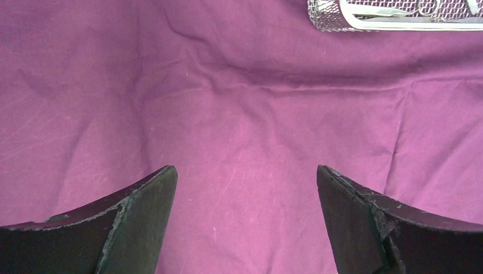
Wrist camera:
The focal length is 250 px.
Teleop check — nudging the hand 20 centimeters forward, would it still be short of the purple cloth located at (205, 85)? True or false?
False
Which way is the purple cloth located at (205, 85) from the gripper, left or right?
Left
